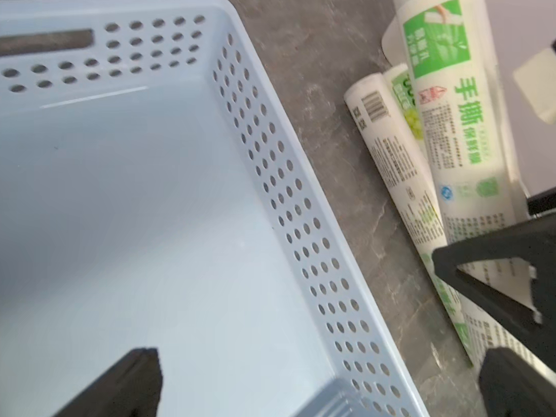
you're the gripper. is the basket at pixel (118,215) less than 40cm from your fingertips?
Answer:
yes
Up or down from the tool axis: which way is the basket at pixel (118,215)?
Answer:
down
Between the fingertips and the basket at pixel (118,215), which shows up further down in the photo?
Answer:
the fingertips
